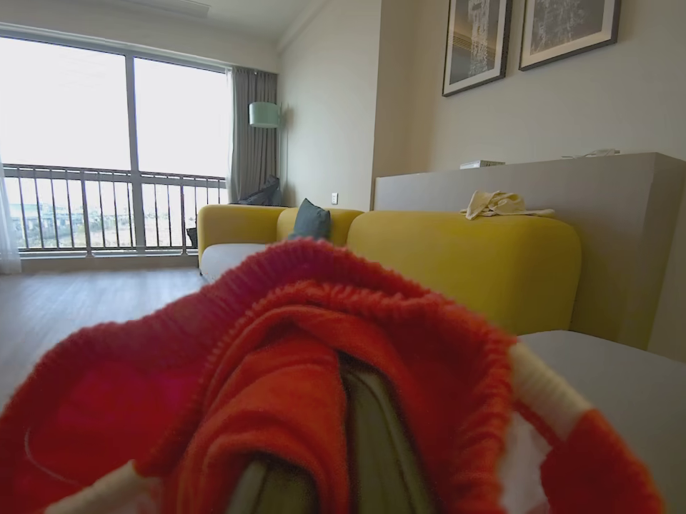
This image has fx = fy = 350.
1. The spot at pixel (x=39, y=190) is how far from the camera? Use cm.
280
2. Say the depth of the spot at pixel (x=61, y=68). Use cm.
280
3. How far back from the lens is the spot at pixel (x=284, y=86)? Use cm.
327
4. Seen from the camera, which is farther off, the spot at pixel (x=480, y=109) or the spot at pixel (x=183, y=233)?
spot at pixel (x=183, y=233)
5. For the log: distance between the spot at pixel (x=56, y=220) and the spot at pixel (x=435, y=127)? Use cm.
309
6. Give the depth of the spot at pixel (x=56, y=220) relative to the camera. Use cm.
287
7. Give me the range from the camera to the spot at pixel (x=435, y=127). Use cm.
203
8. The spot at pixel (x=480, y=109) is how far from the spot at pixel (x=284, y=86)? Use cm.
212
